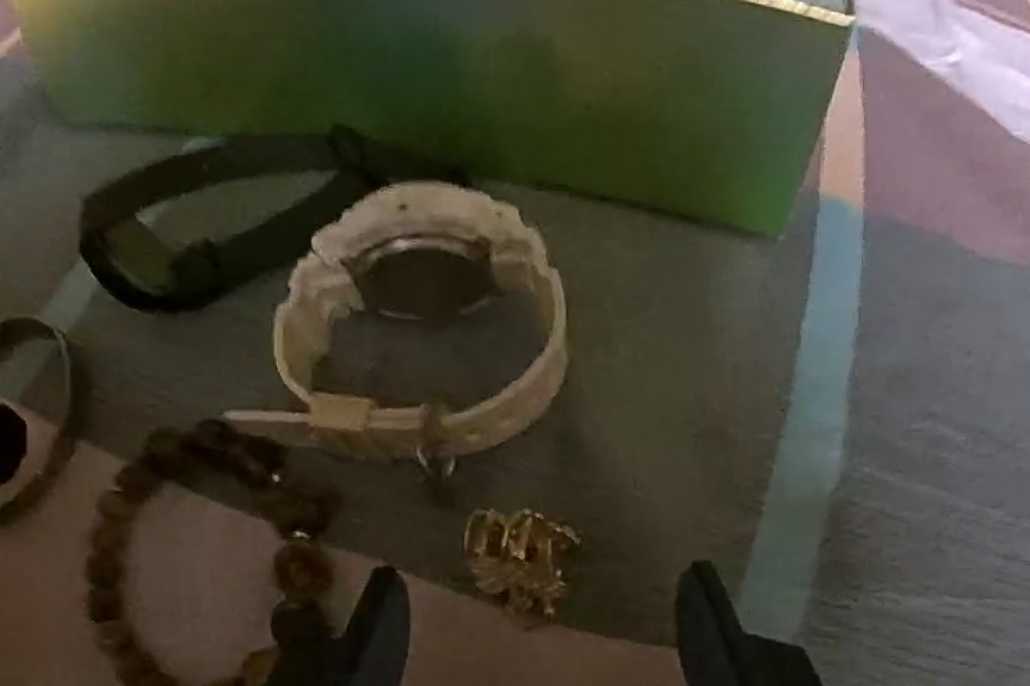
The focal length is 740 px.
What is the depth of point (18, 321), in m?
0.17
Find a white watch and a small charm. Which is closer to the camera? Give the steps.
White watch: at (425, 247), depth: about 15.7 cm
Small charm: at (518, 549), depth: about 13.7 cm
Compare the depths: 13.7 < 15.7
Answer: small charm
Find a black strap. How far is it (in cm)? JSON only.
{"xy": [147, 274], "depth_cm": 17.0}
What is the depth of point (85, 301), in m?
0.18
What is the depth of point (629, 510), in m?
0.15
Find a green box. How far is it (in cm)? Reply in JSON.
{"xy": [604, 5], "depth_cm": 15.2}
